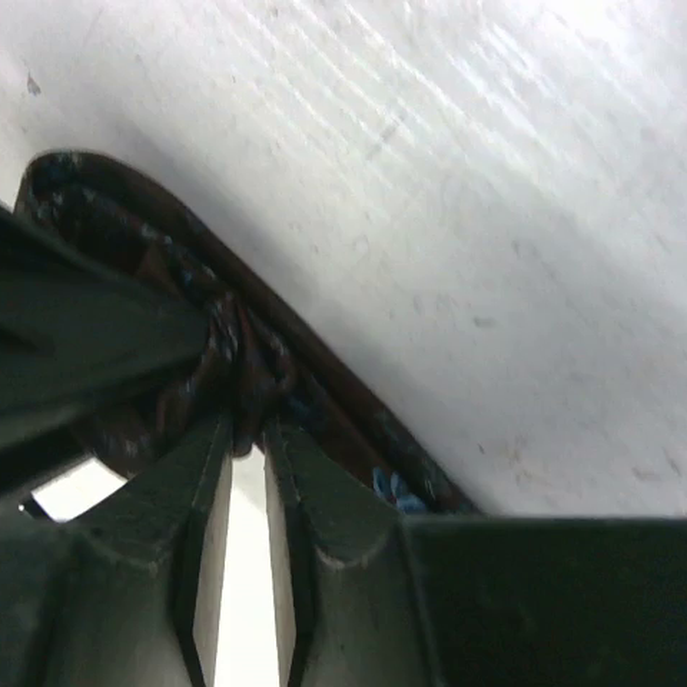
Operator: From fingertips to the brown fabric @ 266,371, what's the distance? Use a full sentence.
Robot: The separation between the fingertips and the brown fabric @ 266,371 measures 1.7 cm.
